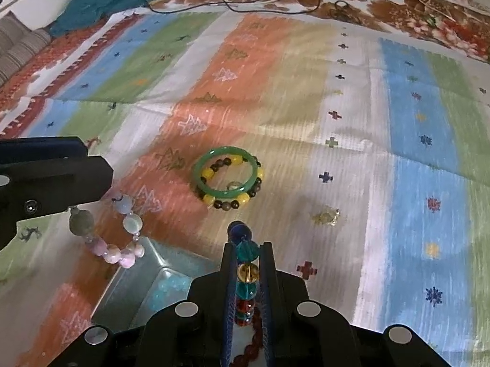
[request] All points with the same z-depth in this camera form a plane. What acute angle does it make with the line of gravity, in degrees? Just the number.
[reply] 54
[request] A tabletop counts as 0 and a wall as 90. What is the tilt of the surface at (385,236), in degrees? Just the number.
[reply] 0
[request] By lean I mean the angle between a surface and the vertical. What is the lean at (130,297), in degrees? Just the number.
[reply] 3
